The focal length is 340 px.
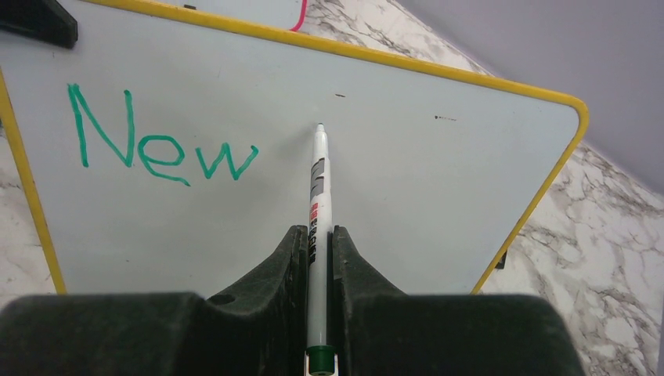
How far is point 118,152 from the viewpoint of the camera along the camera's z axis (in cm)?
19.9

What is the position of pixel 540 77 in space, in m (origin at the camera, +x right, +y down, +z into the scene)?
(0.338, -0.186, 0.550)

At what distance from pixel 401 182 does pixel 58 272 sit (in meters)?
0.257

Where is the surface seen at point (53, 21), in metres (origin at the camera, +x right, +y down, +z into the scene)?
(-0.128, -0.077, 0.153)

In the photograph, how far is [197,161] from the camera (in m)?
0.209

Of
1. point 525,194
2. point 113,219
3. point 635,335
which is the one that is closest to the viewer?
point 113,219

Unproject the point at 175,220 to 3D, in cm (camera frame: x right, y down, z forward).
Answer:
(-10.9, 2.1, 23.2)

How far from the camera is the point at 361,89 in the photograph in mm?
192

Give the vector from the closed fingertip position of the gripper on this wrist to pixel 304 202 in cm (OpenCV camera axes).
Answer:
(-1.5, -1.1, 8.4)

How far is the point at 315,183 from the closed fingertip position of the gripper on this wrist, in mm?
26

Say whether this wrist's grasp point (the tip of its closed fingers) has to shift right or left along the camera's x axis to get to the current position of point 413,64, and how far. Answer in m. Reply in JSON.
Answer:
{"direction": "right", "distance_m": 0.049}

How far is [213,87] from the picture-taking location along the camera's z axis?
183 mm

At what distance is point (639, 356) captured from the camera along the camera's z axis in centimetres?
47.4

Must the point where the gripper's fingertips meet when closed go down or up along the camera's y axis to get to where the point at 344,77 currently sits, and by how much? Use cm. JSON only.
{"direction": "up", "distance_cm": 8.1}

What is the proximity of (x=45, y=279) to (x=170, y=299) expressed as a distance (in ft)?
1.255

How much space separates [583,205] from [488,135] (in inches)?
17.39

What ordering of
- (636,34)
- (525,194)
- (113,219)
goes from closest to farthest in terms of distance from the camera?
1. (113,219)
2. (525,194)
3. (636,34)

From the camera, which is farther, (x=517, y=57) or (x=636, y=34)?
(x=517, y=57)

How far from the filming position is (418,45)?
0.545m

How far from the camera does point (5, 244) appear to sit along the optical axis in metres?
0.311

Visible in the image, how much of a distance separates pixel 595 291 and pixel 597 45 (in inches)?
13.99

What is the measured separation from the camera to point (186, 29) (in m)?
0.165

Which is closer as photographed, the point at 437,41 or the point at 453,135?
the point at 453,135

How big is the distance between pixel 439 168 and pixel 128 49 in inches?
7.57

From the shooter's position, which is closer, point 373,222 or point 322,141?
point 322,141

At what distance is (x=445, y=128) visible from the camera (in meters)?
0.212

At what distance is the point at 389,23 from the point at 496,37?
17.3 centimetres
